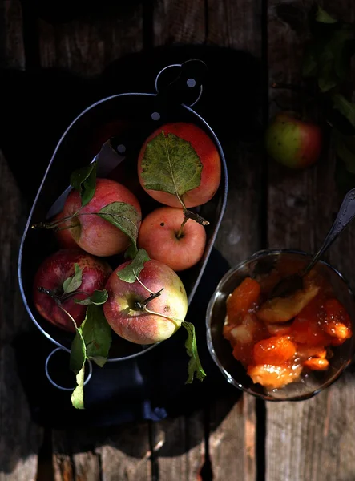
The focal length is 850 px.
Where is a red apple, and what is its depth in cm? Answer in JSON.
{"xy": [135, 293], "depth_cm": 73.9}
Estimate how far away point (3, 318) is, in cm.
89.2
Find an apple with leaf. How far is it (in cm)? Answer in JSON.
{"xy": [98, 215], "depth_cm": 74.1}
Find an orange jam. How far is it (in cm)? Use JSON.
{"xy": [284, 328], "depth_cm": 79.3}
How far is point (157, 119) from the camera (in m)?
0.767
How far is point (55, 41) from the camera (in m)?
0.865
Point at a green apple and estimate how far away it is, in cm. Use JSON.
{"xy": [293, 141], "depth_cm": 82.0}
